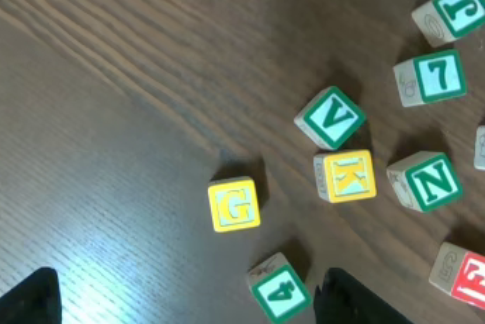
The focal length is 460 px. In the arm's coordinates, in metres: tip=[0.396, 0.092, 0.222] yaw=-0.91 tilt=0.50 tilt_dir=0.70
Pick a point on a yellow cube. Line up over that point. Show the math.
Yellow cube: pixel (232, 193)
Going straight down, the gripper lands at: (189, 195)
Offset right in the image ≈ 0.027 m
Offset up in the image ≈ 0.004 m
Image right, in the arm's axes = (cos(yaw), sin(yaw)) = (cos(-0.91), sin(-0.91)) = (0.614, -0.790)
Image up, in the arm's axes = (-sin(yaw), cos(yaw)) = (0.790, 0.614)
Move = offset right × image right + offset up × image up = 0.027 × (0.614, -0.790) + 0.004 × (0.790, 0.614) = (0.020, -0.019) m
New position = tip + move = (0.396, 0.092) + (0.020, -0.019) = (0.416, 0.073) m
Distance to move = √(0.020² + (-0.019)²) = 0.028 m
Lined up before the move (within 0.02 m)? 0.028 ≥ 0.02, so no
